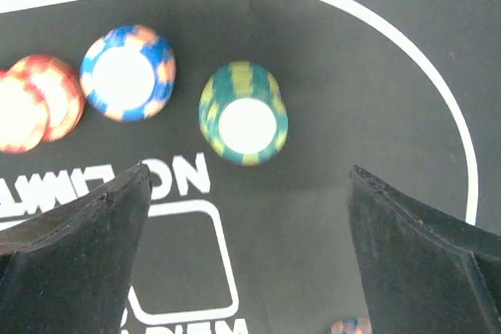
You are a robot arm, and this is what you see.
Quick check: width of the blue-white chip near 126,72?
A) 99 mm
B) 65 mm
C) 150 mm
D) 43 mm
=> D) 43 mm
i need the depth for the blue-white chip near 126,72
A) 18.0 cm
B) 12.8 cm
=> A) 18.0 cm
